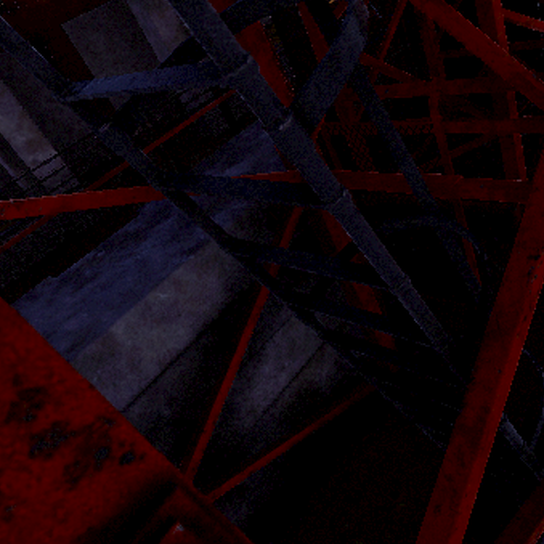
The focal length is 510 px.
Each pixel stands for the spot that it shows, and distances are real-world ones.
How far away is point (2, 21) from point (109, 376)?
8.27 feet

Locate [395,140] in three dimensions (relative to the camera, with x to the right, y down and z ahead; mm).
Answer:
(410, -428, 1633)

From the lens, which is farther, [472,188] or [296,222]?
[296,222]

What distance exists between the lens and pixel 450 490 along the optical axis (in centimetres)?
129

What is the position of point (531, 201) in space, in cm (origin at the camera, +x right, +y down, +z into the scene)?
(77, -21, 142)

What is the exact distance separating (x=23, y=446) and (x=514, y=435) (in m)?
1.86

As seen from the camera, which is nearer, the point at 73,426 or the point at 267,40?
the point at 73,426

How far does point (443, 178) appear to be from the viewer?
301cm

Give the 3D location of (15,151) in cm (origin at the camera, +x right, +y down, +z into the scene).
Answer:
(-473, -227, 1074)

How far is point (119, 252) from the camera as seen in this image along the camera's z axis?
13.8 ft

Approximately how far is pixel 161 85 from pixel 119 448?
67 centimetres

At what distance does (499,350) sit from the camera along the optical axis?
1330mm

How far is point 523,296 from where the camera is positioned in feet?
4.38

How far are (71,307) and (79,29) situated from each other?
1365cm

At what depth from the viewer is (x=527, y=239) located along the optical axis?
1386mm

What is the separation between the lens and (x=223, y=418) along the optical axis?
4059 millimetres

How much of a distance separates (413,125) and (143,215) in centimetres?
239

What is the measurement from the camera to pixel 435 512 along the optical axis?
51.2 inches

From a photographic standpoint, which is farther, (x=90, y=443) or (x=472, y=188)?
(x=472, y=188)

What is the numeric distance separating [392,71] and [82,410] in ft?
20.5

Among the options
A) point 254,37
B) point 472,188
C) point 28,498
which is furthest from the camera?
point 254,37

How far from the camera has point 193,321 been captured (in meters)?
3.74

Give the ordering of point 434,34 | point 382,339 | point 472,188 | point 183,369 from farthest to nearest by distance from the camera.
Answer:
point 434,34
point 382,339
point 183,369
point 472,188
